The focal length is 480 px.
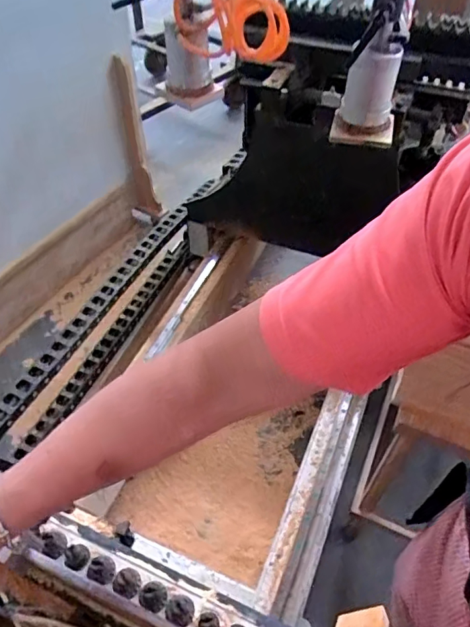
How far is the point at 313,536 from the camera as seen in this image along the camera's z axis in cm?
104.9

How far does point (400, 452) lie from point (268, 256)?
1207 millimetres

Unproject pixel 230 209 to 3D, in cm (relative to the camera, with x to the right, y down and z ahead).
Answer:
(-1.6, -35.5, 166.0)

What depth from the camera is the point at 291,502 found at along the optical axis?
1.115m

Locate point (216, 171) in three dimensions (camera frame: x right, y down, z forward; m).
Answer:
(-0.101, -0.775, 2.655)

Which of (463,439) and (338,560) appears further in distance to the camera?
(338,560)

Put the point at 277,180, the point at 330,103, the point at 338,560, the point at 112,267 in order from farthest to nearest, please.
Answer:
1. the point at 112,267
2. the point at 277,180
3. the point at 330,103
4. the point at 338,560

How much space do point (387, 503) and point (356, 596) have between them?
0.293 meters

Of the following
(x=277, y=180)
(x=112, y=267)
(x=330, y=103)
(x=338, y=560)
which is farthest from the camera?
(x=112, y=267)

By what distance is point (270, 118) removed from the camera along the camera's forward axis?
54.54 inches

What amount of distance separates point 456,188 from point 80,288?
5.932 ft

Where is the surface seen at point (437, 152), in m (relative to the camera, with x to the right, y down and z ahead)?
(0.589, -0.465, 1.414)

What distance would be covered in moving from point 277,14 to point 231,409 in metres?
0.706

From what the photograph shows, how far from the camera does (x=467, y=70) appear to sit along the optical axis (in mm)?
1258

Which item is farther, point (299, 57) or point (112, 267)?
point (112, 267)

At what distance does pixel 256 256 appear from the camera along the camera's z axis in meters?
1.846

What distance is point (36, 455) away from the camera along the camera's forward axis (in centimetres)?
34.7

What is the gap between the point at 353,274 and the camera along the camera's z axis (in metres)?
0.288

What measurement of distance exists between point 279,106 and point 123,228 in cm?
94.8

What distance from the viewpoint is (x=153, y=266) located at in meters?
1.721

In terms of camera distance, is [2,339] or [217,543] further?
[2,339]

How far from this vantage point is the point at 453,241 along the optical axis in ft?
0.804
